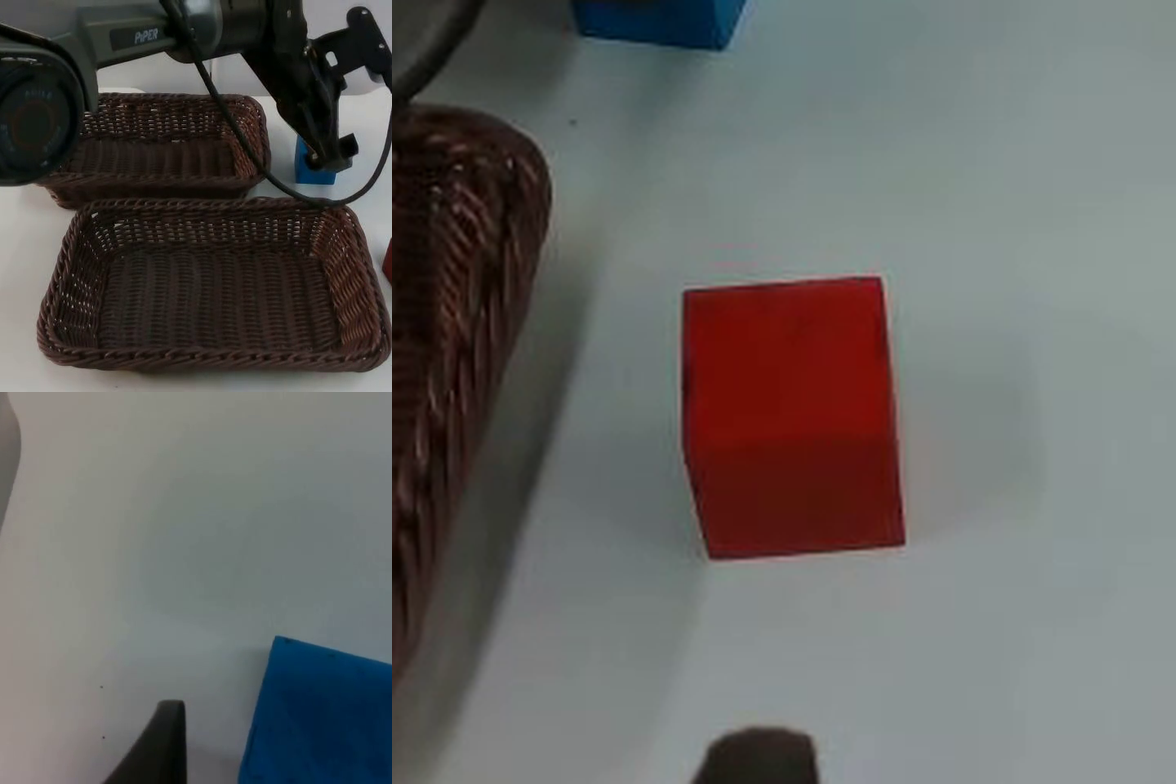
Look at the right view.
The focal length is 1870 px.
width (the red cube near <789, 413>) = 5 centimetres.
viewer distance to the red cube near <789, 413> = 43 centimetres.
